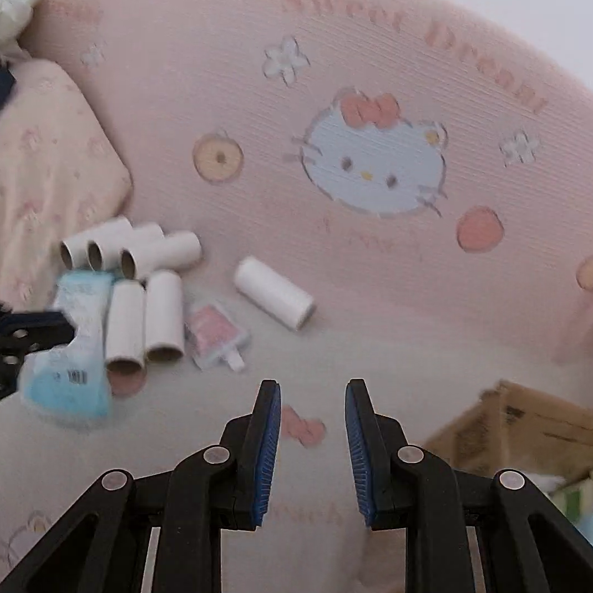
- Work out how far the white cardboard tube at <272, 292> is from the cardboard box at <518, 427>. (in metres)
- 0.295 metres.
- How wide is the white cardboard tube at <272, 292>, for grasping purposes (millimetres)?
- 46 millimetres.
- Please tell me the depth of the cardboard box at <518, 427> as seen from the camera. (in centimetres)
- 20.6 centimetres.
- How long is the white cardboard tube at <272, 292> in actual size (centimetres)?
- 10.5 centimetres.
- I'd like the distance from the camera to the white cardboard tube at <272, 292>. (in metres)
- 0.398 metres.
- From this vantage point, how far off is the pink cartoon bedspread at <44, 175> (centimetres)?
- 32.6 centimetres.
